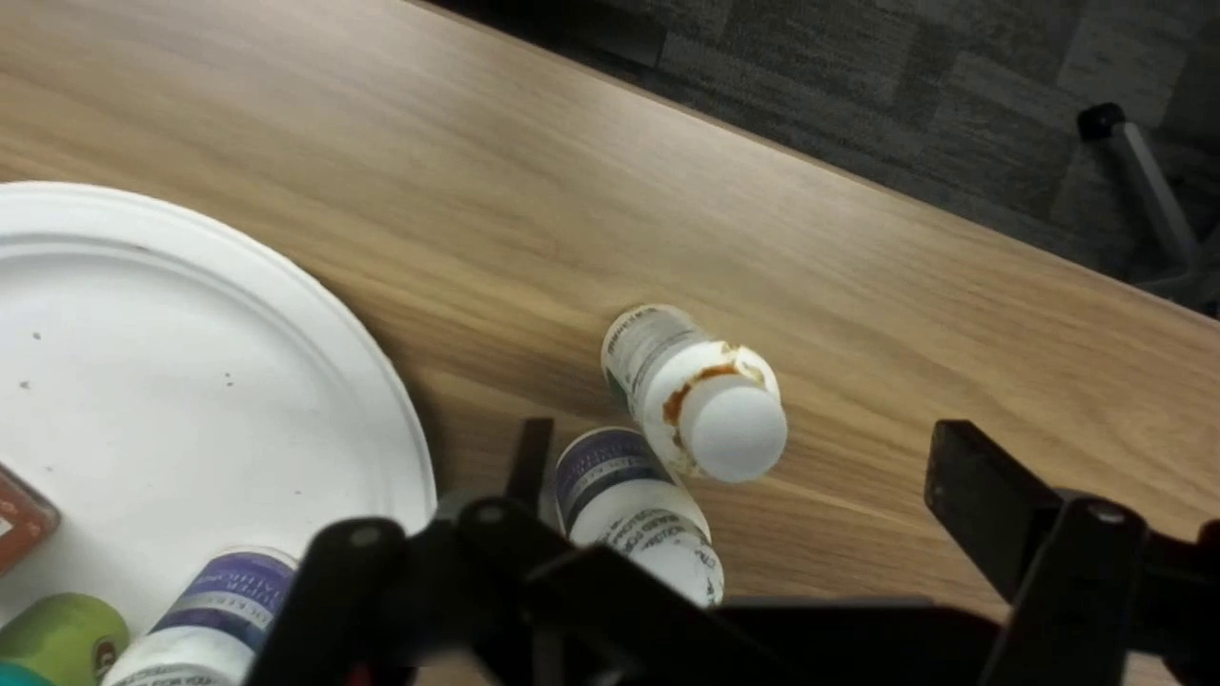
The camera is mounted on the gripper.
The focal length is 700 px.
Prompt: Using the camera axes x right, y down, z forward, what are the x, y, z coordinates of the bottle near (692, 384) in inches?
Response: (0.9, 0.4, 7.9)

